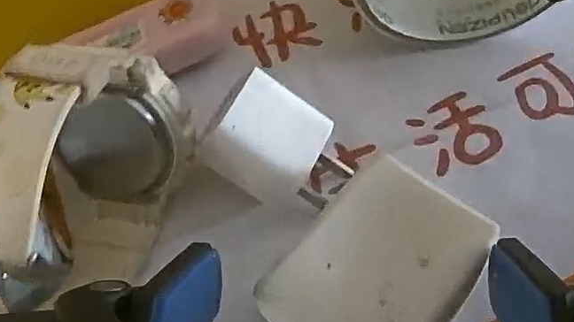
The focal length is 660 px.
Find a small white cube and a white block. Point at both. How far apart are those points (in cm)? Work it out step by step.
Small white cube: pixel (368, 293), depth: about 15.1 cm
White block: pixel (265, 141), depth: about 17.3 cm
Difference across the image: about 4.4 cm
Depth difference = 17.3 - 15.1 = 2.2 cm
Distance = sqrt(difference across the image^2 + depth difference^2) = sqrt(4.4^2 + 2.2^2) = 4.9 cm
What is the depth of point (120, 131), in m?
0.17
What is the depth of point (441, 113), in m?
0.21
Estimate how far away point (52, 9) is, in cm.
20.9
